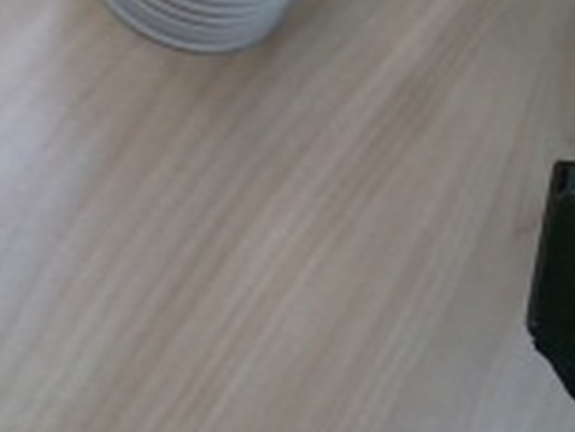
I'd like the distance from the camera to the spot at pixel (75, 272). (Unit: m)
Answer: Approximately 0.218 m.
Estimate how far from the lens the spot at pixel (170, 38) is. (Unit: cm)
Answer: Approximately 25.4 cm.
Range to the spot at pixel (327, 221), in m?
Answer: Approximately 0.256 m.
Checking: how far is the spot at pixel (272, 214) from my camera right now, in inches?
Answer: Approximately 9.8 in.
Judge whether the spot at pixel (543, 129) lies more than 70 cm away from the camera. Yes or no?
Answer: No.
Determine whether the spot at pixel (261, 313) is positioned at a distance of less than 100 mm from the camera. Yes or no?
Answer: No.
